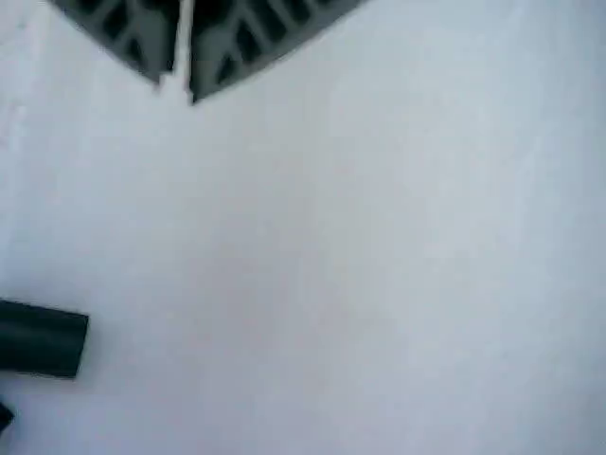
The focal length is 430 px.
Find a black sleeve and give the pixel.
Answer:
(43,339)

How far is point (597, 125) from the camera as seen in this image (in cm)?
25.6
